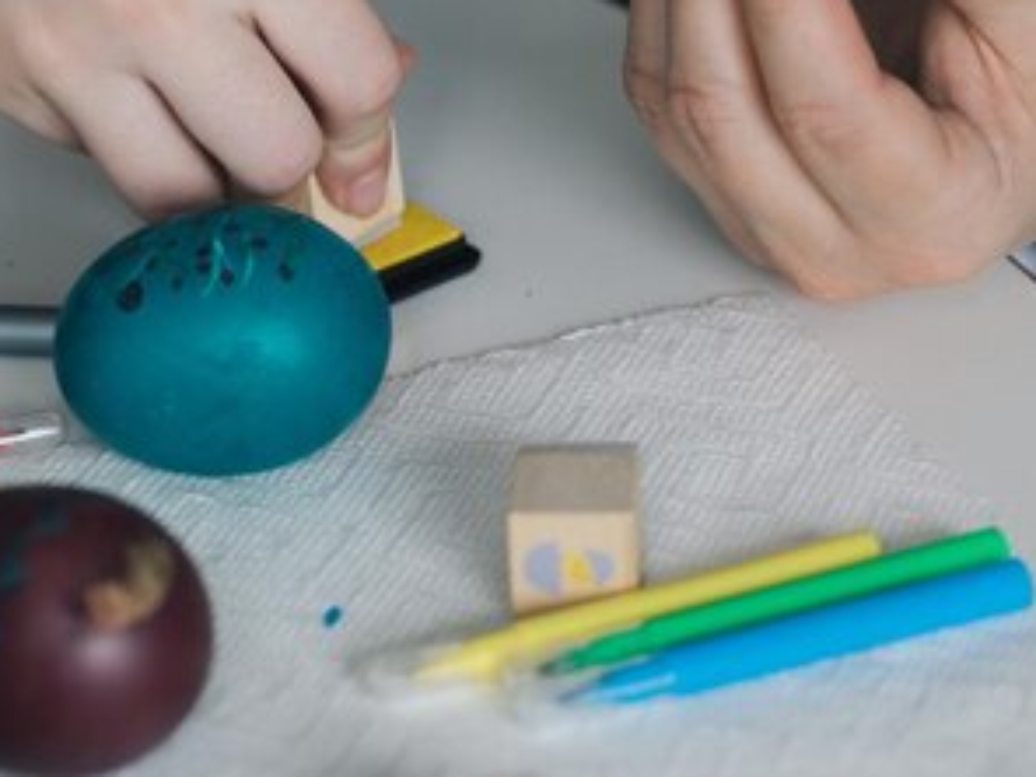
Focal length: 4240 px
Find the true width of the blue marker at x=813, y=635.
0.8 cm.
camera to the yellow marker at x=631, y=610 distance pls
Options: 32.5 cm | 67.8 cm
67.8 cm
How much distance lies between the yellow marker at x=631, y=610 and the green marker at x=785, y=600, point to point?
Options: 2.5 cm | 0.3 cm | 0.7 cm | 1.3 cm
2.5 cm
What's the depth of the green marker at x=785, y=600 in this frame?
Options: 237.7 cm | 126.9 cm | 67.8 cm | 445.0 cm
67.8 cm
